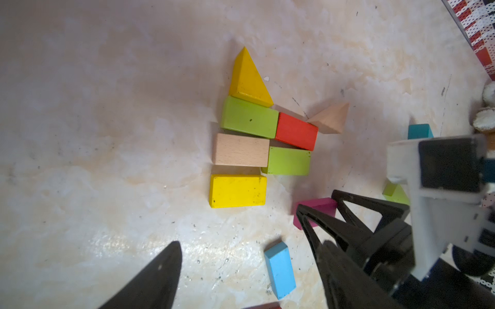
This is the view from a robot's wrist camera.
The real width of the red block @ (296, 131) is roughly 3.0 cm.
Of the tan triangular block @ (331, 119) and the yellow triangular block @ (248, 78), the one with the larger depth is the tan triangular block.
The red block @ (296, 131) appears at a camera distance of 20.7 cm.
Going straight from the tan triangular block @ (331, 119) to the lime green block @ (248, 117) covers 10.2 cm.
